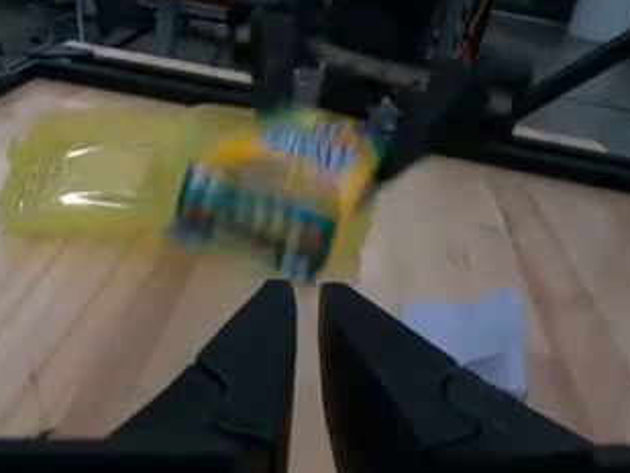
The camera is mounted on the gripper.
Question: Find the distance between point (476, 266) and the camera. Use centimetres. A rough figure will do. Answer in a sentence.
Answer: Relative to the camera, point (476, 266) sits at a depth of 55 cm.

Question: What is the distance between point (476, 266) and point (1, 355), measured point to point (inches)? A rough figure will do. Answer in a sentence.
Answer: Taking depth into account, point (476, 266) and point (1, 355) are 14 in apart.

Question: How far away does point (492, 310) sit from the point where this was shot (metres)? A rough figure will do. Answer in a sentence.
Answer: In camera coordinates, point (492, 310) has a depth of 0.48 m.

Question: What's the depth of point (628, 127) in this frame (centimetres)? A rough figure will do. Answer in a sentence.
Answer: Looking through the camera, point (628, 127) is about 359 cm away.

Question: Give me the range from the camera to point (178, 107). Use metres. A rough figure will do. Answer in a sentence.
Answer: From where the picture was taken, point (178, 107) is about 0.76 m away.

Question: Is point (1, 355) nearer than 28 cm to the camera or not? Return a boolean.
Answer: false

